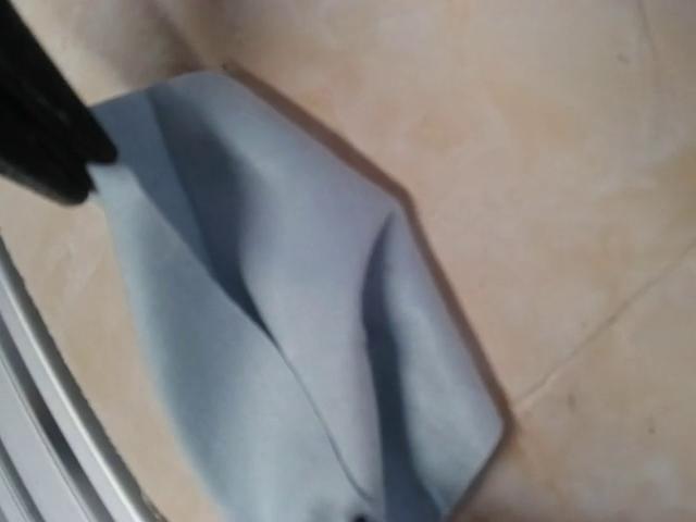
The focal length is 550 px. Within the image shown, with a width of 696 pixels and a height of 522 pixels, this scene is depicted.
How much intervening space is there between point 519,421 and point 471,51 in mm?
72

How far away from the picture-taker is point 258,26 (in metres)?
0.12

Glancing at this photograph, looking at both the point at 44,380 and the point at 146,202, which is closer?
the point at 146,202

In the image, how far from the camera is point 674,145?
89mm

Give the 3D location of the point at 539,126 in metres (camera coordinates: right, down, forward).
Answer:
(0.037, -0.025, 0.099)

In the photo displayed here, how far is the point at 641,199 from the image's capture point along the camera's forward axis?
91mm

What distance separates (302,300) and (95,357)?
0.07 meters

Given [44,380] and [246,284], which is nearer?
[246,284]

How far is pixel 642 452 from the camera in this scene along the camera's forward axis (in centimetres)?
9.0

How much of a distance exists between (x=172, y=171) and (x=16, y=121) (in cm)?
4.5

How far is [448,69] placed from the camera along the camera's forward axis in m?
0.11

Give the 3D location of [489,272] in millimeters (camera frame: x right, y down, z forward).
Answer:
(28, 2, 102)

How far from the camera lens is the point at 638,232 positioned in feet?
0.30

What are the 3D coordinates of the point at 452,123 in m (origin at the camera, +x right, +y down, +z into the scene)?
(0.021, -0.027, 0.105)

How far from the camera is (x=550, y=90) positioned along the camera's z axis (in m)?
0.10

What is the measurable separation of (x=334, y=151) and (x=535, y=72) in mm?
44

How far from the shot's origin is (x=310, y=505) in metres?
0.10

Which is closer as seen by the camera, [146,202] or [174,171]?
[146,202]

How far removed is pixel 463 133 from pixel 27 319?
137 millimetres

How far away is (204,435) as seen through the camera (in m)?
0.11

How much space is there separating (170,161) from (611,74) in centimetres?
9.4

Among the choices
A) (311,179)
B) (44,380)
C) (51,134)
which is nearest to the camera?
(51,134)

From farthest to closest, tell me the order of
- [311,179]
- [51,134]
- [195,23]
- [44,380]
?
[44,380], [195,23], [311,179], [51,134]
